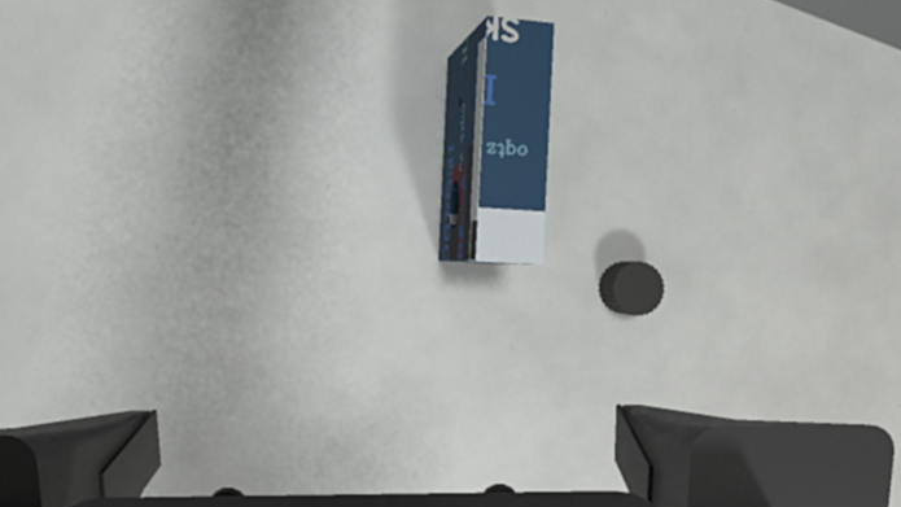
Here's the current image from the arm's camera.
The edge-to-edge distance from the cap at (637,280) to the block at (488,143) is 7 cm.
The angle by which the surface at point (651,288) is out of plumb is 90 degrees.
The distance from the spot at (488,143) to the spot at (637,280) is 16 cm.
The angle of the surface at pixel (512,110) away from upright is 90 degrees.
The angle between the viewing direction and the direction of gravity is 12 degrees.
